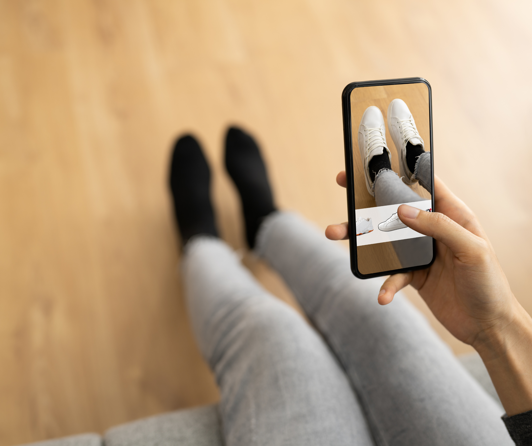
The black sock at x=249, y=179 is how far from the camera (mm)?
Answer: About 948 mm from the camera.
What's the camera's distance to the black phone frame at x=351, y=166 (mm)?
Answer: Looks like 401 mm.
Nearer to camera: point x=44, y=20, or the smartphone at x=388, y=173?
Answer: The smartphone at x=388, y=173, by the look of it.
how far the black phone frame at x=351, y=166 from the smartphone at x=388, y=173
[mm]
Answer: Roughly 28 mm.
